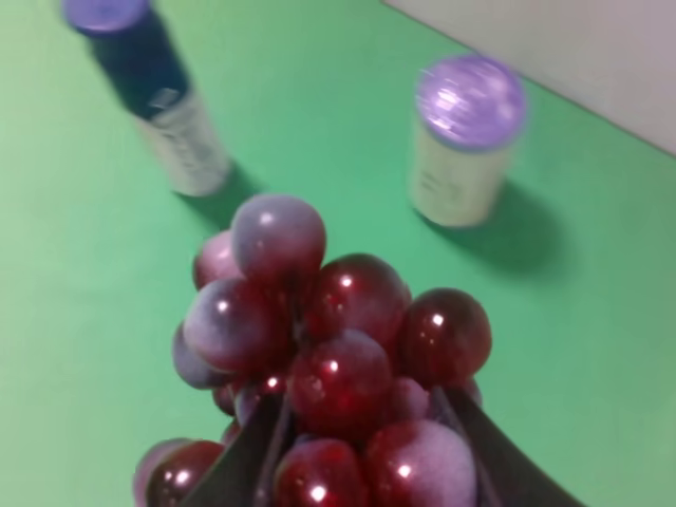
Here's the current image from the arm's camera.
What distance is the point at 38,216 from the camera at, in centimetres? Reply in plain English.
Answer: The point at 38,216 lies at roughly 46.6cm from the camera.
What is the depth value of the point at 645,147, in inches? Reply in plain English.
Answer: Seen from the camera, the point at 645,147 lies at a depth of 19.0in.
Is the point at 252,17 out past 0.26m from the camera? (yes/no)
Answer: Yes.
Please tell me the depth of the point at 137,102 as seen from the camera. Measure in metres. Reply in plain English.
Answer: The distance between the lens and the point at 137,102 is 0.364m.
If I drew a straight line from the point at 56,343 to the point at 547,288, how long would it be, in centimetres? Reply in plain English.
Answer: The real-world distance between the point at 56,343 and the point at 547,288 is approximately 33.3cm.
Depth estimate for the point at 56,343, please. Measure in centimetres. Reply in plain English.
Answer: The camera is separated from the point at 56,343 by 42.5cm.
